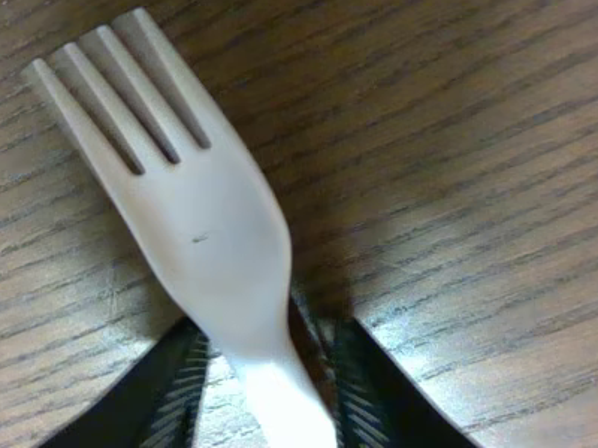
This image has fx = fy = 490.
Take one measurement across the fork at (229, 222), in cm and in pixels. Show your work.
Actual size ≈ 2.6 cm
Edges: (154, 273), (272, 194)
Size in the image = √((272 - 154)² + (273 - 194)²) = 142 px
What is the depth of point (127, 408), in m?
0.065
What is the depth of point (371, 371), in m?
0.074
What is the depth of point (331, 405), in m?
0.100
